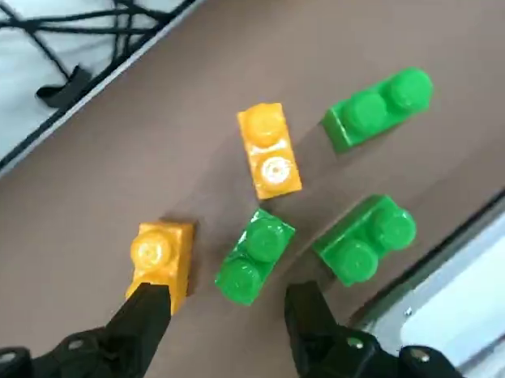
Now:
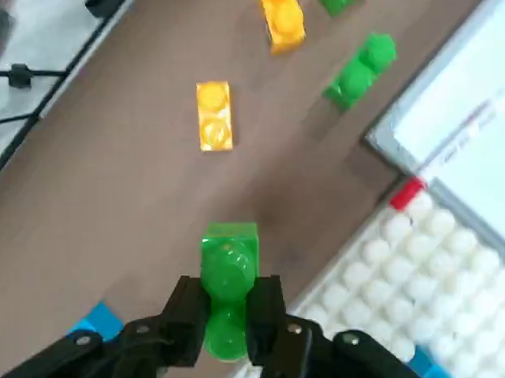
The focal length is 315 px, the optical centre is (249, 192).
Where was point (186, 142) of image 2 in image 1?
[126, 278]
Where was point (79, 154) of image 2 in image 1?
out of view
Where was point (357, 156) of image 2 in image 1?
hidden
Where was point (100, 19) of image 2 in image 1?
[54, 111]
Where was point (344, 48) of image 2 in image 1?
[349, 195]
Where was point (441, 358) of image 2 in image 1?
out of view
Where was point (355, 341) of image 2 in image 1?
on the gripper
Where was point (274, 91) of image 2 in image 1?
hidden
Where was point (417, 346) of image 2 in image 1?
out of view
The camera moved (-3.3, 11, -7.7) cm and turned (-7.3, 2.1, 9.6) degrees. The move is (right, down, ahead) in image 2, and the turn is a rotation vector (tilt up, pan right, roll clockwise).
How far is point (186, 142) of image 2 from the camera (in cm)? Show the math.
In image 1: (126, 278)
Lens distortion: small
With the camera's turn undone = (126, 278) rotated by (7.3, -2.1, -9.6) degrees = (129, 257)
Disparity in y = 257 − 142 = 115 px
Pixels from centre = 257 − 192 = 65 px
Depth = (focal length × move down − pixels from centre × move ahead) ÷ disparity = (315 × 11 − 65 × (-7.7)) ÷ 115 = (3465 − (-500.5)) ÷ 115 = 3965.5 ÷ 115 = 34.5 cm
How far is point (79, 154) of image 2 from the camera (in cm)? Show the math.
In image 1: out of view, so can't triangulate
Estimated depth ≈ 34.1 cm
